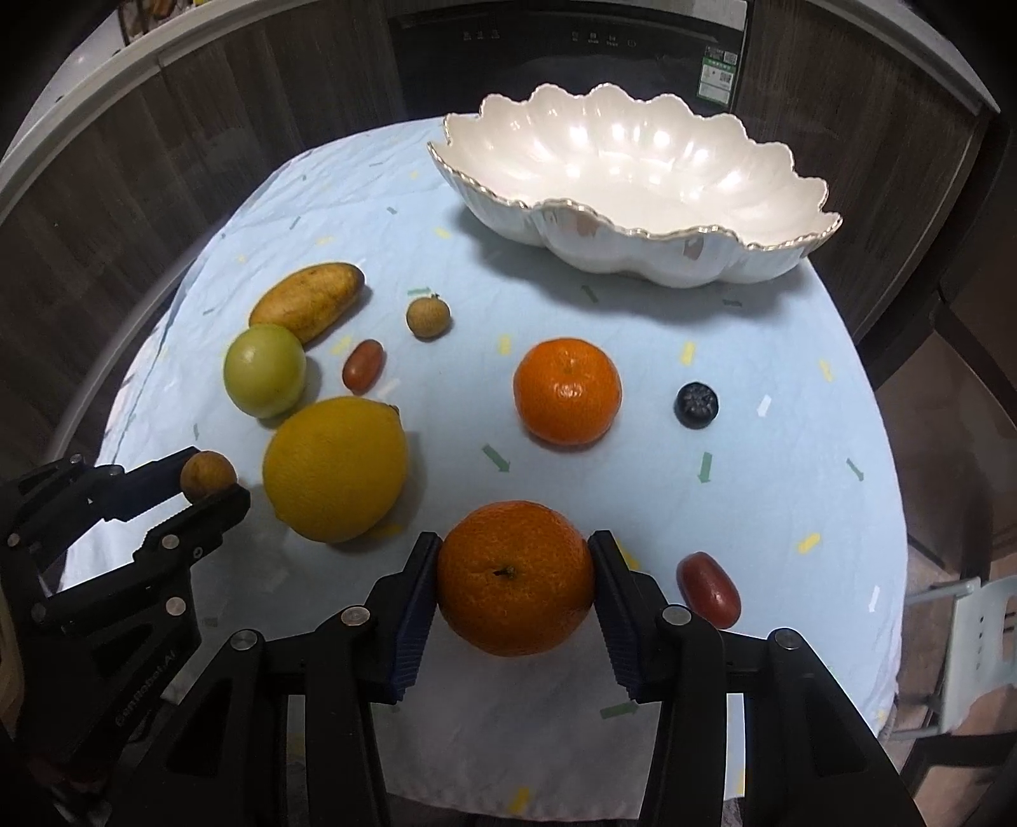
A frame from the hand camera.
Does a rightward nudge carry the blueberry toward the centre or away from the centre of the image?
away from the centre
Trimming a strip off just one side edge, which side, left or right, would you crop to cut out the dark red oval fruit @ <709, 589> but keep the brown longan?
right
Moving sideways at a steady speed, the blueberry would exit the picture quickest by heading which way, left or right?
right
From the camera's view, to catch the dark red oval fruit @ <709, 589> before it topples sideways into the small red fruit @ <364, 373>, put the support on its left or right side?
left
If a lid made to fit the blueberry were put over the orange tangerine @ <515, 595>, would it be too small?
yes
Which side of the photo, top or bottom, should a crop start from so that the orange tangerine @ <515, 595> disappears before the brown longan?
bottom
